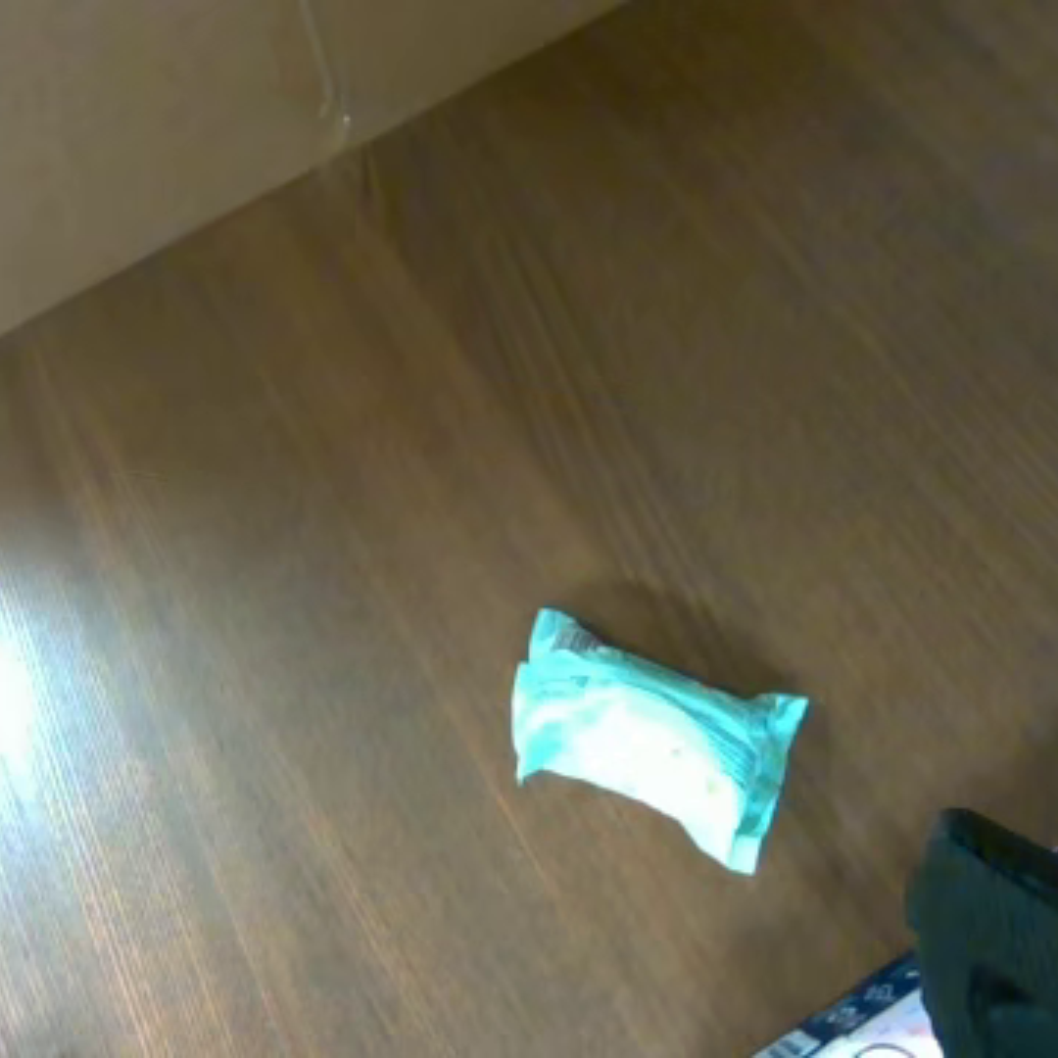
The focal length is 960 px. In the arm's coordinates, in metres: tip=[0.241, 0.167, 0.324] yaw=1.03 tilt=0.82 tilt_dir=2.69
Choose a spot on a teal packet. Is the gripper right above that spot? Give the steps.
Teal packet: at (630, 730)
Where the gripper would land: (524, 885)
Error right in the image ≈ 0.045 m
Error up in the image ≈ 0.060 m
Image right, in the arm's axes = (cos(yaw), sin(yaw)) = (cos(1.03), sin(1.03)) = (0.515, 0.857)
Image up, in the arm's axes = (-sin(yaw), cos(yaw)) = (-0.857, 0.515)
Move = error right × image right + error up × image up = 0.045 × (0.515, 0.857) + 0.060 × (-0.857, 0.515) = (-0.028, 0.069) m
Target = tip + move = (0.241, 0.167) + (-0.028, 0.069) = (0.213, 0.236) m
Length of the move = √((-0.028)² + 0.069²) = 0.074 m
Lined up (within 0.02 m)? 0.074 ≥ 0.02, so no
